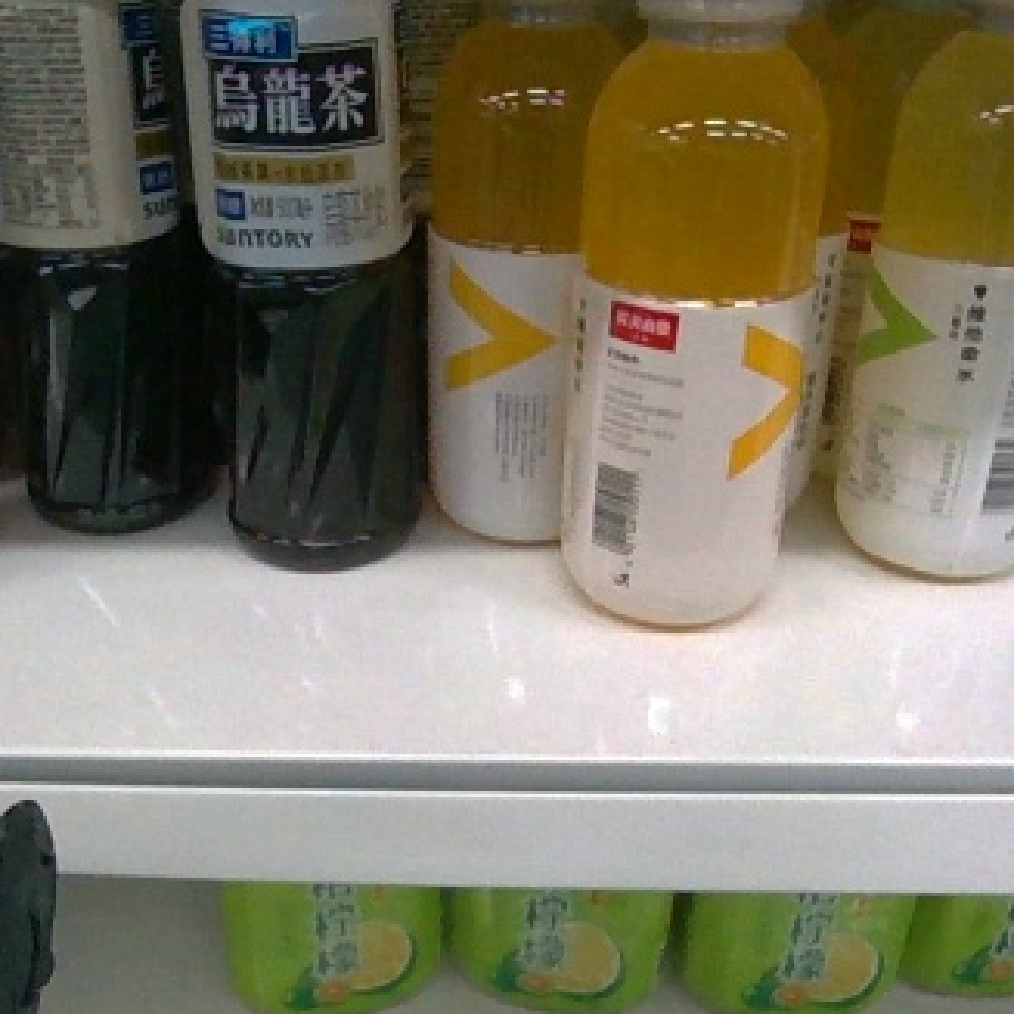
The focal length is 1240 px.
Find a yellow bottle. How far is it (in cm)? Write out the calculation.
Pixel: (711, 141)
Edge pixels: (583, 265), (811, 286)
Span in the image = √((811 - 583)² + (286 - 265)²) = 229 px
Physical span ≈ 6.1 cm
Distance = focal length · physical span / span in the image = 1240 · 6.1 / 229 = 33.0 cm
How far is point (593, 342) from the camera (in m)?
0.342
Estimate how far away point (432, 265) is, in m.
0.384
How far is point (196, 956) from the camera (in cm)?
59.7
